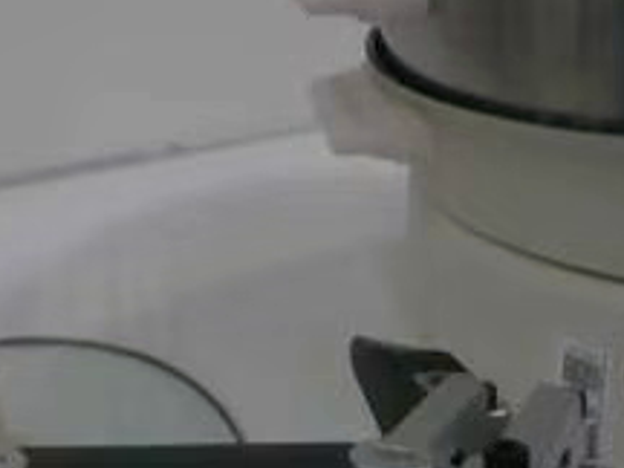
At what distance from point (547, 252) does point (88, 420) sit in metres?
0.223

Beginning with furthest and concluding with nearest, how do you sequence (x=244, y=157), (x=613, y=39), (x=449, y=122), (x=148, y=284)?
(x=244, y=157)
(x=148, y=284)
(x=449, y=122)
(x=613, y=39)

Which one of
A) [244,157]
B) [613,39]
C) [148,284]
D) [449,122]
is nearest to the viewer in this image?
[613,39]

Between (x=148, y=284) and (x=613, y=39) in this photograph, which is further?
(x=148, y=284)

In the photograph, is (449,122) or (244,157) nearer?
(449,122)

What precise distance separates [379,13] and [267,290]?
0.743 ft

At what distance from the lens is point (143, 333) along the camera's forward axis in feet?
1.708

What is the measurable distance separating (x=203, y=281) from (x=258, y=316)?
0.056 metres

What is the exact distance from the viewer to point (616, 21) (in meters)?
0.303

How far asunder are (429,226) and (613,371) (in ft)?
0.309

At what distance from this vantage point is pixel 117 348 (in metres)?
0.500

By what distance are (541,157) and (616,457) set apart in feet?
0.379

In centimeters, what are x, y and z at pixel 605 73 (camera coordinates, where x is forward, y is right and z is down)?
(31.3, 8.8, -5.0)

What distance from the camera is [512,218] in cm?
36.7

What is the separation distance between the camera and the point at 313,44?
2.423 ft

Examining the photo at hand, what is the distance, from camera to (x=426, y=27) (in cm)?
36.5

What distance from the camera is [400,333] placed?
0.503m

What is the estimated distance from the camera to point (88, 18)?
0.690 metres

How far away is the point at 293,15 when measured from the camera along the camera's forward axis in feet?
2.380

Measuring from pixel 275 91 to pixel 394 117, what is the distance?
0.367 metres

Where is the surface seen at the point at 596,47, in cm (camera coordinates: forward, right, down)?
(31.1, 8.5, -5.8)

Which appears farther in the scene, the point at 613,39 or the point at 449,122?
the point at 449,122

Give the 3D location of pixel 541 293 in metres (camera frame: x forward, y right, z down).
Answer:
(0.371, 0.080, 0.020)
